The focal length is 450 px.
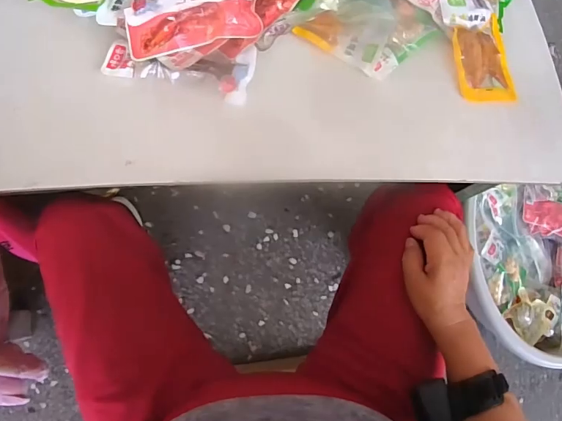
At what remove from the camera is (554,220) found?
32.02 inches

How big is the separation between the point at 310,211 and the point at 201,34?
0.532 meters

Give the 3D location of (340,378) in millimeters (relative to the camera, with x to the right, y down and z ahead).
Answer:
(64, 173, 439)

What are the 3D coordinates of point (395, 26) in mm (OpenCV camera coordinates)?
(131, -205, 460)

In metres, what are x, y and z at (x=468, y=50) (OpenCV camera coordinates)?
(0.221, -0.187, 0.469)

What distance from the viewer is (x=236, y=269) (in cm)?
87.3

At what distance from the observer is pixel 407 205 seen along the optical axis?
1.570 feet

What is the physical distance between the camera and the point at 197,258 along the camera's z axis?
86.4cm

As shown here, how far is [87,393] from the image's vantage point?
407 mm

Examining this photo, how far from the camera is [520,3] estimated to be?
20.33 inches

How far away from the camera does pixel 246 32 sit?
0.426 m

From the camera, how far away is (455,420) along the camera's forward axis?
380mm

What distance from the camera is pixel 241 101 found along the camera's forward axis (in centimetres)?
43.6
